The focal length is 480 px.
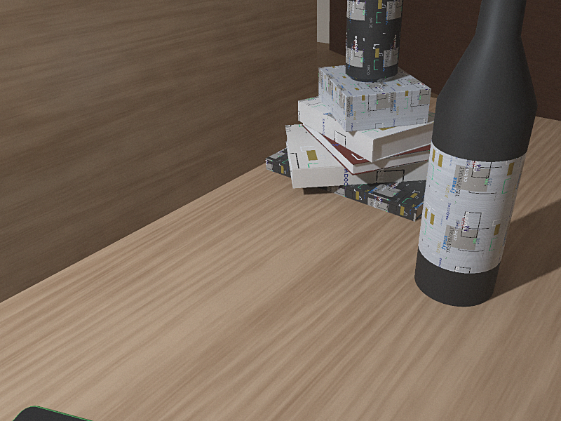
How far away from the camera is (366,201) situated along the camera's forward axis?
2.031ft

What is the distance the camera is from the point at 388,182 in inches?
24.88

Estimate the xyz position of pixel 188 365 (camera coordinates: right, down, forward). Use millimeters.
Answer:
(-77, 131, 408)

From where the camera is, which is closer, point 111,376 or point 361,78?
point 111,376

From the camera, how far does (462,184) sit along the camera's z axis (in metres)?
0.39

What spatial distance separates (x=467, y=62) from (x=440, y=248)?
161 millimetres

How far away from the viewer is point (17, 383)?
0.40 m

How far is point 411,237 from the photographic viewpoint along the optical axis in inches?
21.80

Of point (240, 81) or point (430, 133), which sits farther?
point (240, 81)

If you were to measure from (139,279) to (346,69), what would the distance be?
36.7 centimetres

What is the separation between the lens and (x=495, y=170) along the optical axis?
0.38 metres

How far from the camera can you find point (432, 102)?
94.5 centimetres

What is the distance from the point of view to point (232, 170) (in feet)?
3.36

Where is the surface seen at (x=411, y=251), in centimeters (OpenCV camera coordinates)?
(14.5, 4.5, 53.1)

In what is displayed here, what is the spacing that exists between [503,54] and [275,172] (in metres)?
0.40

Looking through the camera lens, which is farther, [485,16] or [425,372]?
[425,372]

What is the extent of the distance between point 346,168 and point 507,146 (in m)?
0.26

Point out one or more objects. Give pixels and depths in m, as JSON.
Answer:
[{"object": "box", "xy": [373, 99], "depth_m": 0.579}]
